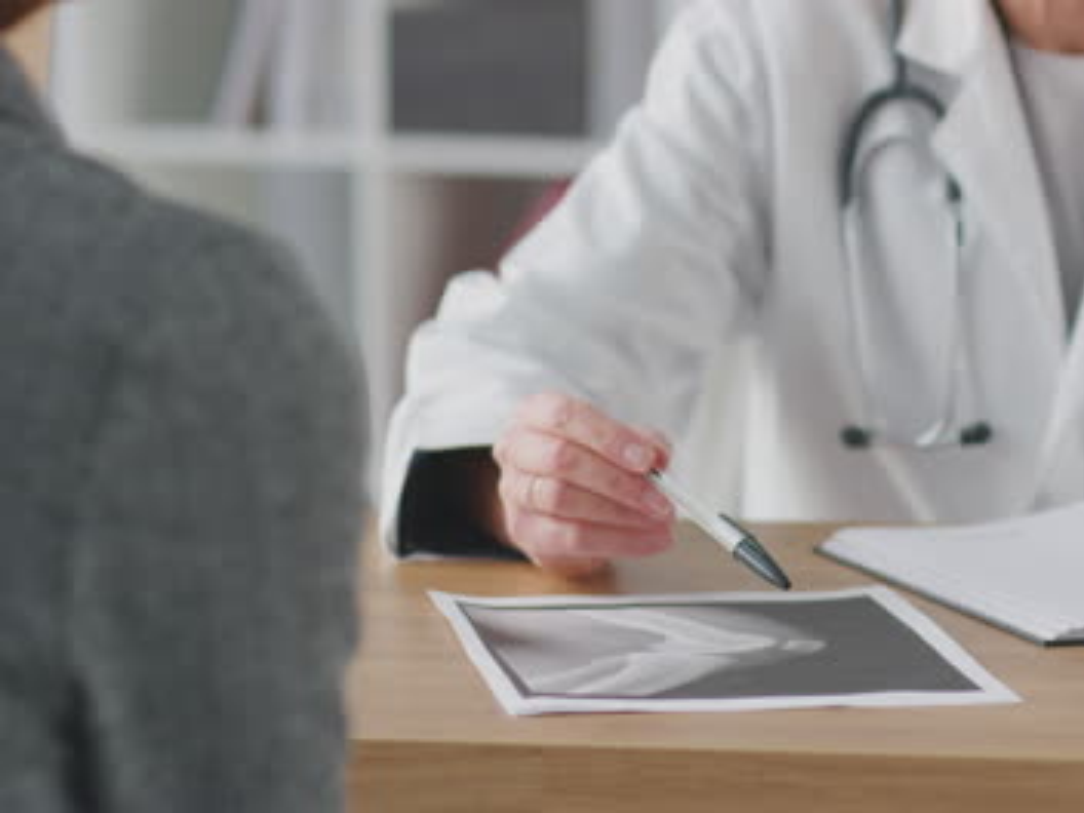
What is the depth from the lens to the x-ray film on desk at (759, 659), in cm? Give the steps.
Edges: (432, 593), (1016, 699)
Physical size across the line of sight: about 26.3 cm
Apparent size = sqrt((1016 - 432)^2 + (699 - 593)^2) = 594 px
Focal length: about 3350 px
Depth = focal length * physical size / apparent size = 3350 * 26.3 / 594 = 148.3 cm
